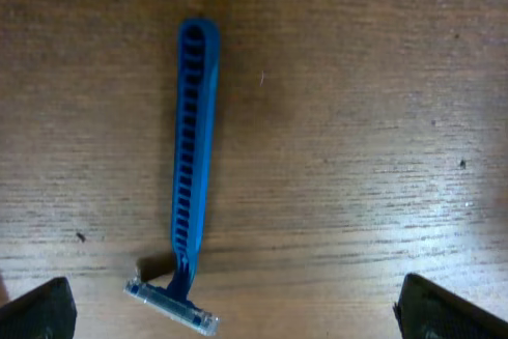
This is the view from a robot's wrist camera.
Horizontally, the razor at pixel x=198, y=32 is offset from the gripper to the left.
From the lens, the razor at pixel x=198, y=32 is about 99mm away.
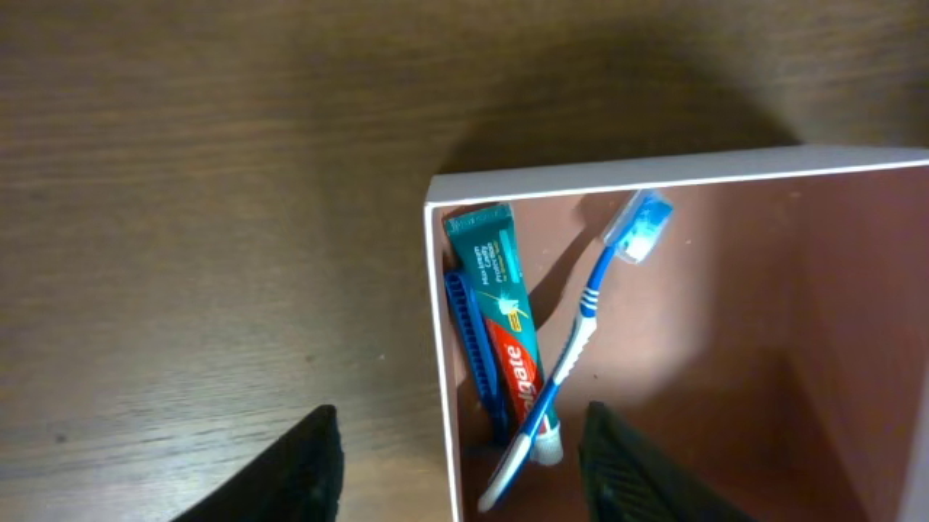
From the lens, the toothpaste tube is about 235mm away.
